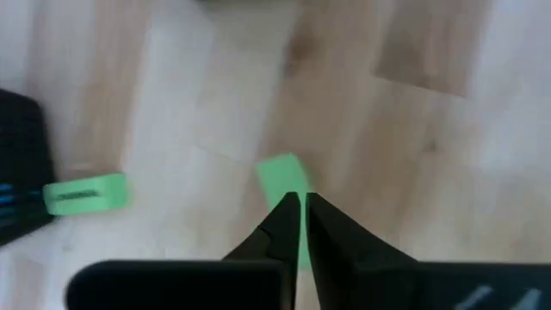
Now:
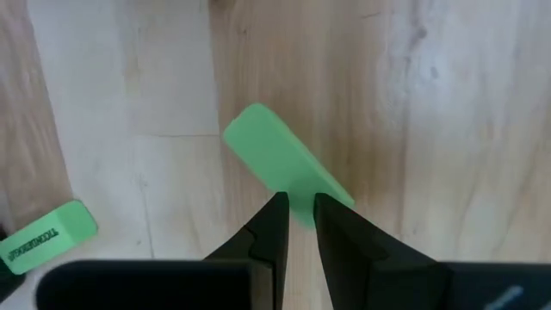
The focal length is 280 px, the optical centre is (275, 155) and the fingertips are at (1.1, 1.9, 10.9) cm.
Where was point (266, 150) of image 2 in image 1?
[284, 189]
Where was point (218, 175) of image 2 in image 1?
[240, 194]
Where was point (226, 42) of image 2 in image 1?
[283, 99]
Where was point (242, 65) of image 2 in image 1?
[289, 118]
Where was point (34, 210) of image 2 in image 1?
[87, 169]
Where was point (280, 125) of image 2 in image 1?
[301, 174]
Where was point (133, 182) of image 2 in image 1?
[174, 176]
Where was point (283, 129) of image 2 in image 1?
[302, 178]
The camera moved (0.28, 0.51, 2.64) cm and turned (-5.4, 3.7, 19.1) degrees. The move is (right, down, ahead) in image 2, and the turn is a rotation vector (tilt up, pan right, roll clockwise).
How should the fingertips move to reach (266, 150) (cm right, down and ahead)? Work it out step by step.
Match in image 1: (284, 189)
Lens distortion: small
Without the rotation = (284, 189) rotated by (5.4, -3.7, -19.1) degrees = (272, 161)
Parallax in y = 161 - 150 = 11 px
Pixels from centre = 161 - 155 = 6 px
Depth = (focal length * move down - pixels from centre * move ahead) / parallax = (280 * 0.51 - 6 * 2.64) / 11 = (142.8 - 15.84) / 11 = 126.96 / 11 = 11.5 cm
Right of the camera = (x - centre x) * depth / focal length = (266 - 275) * 11.5 / 280 = -0.4 cm
Down from the camera = (y - centre y) * depth / focal length = (150 - 155) * 11.5 / 280 = -0.2 cm
From the fingertips = (right, down, depth) - fingertips = (-0.4, -0.2, 11.5) - (1.1, 1.9, 10.9) = (-1.5, -2.1, 0.6) cm
Would the fingertips close on that exact spot? maybe
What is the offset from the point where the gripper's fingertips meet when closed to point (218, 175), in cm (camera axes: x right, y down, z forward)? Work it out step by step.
Match in image 1: (240, 194)
Lens distortion: small
Without the rotation = (240, 194) rotated by (5.4, -3.7, -19.1) degrees = (233, 180)
Parallax in x = 233 - 218 = 15 px
Pixels from centre = 233 - 275 = -42 px
Depth = (focal length * move right - pixels from centre * move ahead) / parallax = (280 * 0.28 - (-42) * 2.64) / 15 = (78.4 - (-110.88)) / 15 = 189.28 / 15 = 12.6 cm
Right of the camera = (x - centre x) * depth / focal length = (218 - 275) * 12.6 / 280 = -2.6 cm
Down from the camera = (y - centre y) * depth / focal length = (175 - 155) * 12.6 / 280 = 0.9 cm
From the fingertips = (right, down, depth) - fingertips = (-2.6, 0.9, 12.6) - (1.1, 1.9, 10.9) = (-3.7, -1.0, 1.7) cm
Would the fingertips close on that exact spot? no
